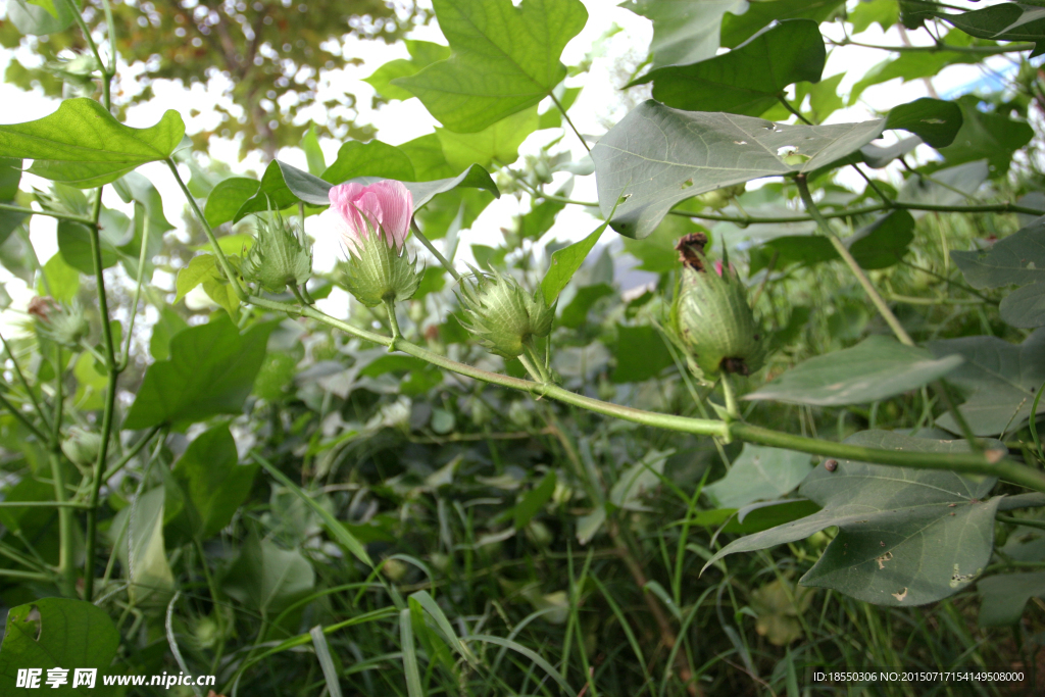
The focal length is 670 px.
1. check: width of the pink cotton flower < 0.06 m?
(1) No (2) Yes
(2) Yes
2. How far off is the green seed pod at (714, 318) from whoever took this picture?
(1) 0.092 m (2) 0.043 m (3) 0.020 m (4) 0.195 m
(4) 0.195 m
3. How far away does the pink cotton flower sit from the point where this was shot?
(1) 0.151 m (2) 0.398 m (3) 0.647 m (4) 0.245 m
(4) 0.245 m
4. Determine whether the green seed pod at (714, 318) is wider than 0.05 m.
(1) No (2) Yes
(1) No
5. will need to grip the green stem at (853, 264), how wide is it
0.003 m.
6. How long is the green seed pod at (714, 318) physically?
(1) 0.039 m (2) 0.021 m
(1) 0.039 m
